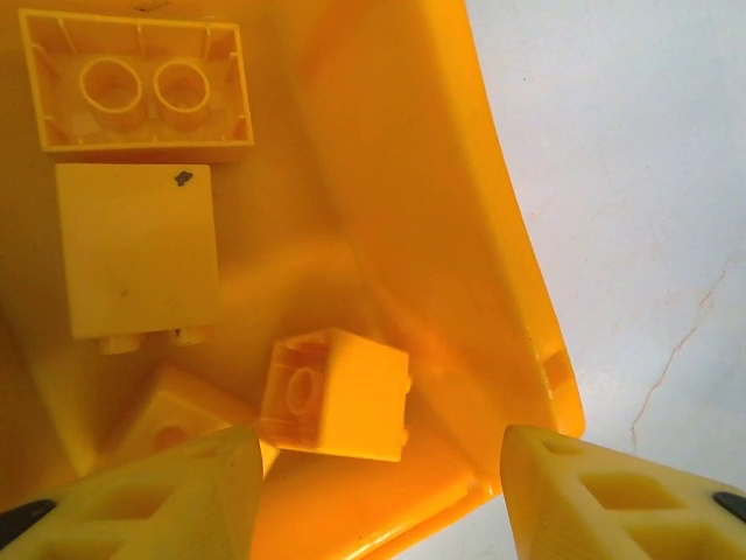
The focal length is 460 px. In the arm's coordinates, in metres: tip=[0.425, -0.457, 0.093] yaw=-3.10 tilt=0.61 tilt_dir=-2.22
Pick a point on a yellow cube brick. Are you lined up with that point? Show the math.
Yellow cube brick: at (339, 396)
Where the gripper would land if lowered vertically: (333, 412)
Gap right in the image ≈ 0.002 m
Gap up in the image ≈ 0.004 m
Image right, in the arm's axes = (cos(yaw), sin(yaw)) = (cos(-3.10), sin(-3.10)) = (-0.999, -0.042)
Image up, in the arm's axes = (-sin(yaw), cos(yaw)) = (0.042, -0.999)
Move = gap right × image right + gap up × image up = 0.002 × (-0.999, -0.042) + 0.004 × (0.042, -0.999) = (-0.002, -0.004) m
Target = tip + move = (0.425, -0.457) + (-0.002, -0.004) = (0.423, -0.461) m
Length of the move = √((-0.002)² + (-0.004)²) = 0.004 m
Lined up (within 0.02 m)? 0.004 < 0.02, so yes
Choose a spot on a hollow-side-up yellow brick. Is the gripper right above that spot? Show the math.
Hollow-side-up yellow brick: at (146, 88)
Where the gripper would land if lowered vertically: (333, 412)
Gap right in the image ≈ -0.046 m
Gap up in the image ≈ 0.084 m
Image right, in the arm's axes = (cos(yaw), sin(yaw)) = (cos(-3.10), sin(-3.10)) = (-0.999, -0.042)
Image up, in the arm's axes = (-sin(yaw), cos(yaw)) = (0.042, -0.999)
Move = gap right × image right + gap up × image up = -0.046 × (-0.999, -0.042) + 0.084 × (0.042, -0.999) = (0.049, -0.082) m
Target = tip + move = (0.425, -0.457) + (0.049, -0.082) = (0.474, -0.539) m
Length of the move = √(0.049² + (-0.082)²) = 0.096 m
Lined up (within 0.02 m)? 0.096 ≥ 0.02, so no
